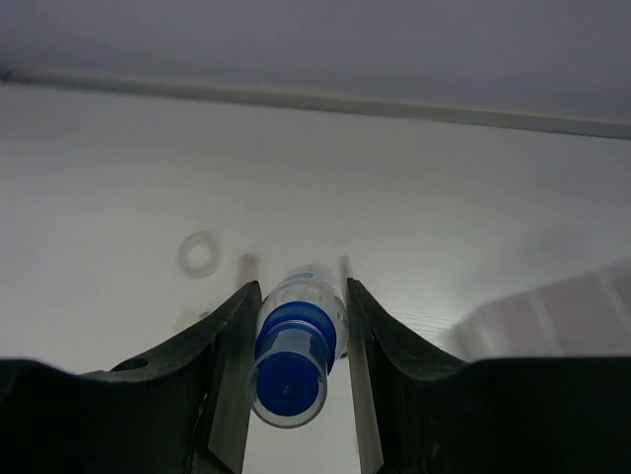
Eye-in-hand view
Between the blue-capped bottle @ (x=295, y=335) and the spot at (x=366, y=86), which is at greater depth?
The spot at (x=366, y=86)

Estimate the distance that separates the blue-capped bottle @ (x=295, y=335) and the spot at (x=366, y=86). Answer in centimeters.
50.8 cm

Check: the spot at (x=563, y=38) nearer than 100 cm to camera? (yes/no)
Yes

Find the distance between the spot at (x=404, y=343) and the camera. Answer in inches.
3.4 in

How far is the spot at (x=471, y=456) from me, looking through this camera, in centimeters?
3.6 cm

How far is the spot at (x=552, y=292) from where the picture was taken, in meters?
0.426 m

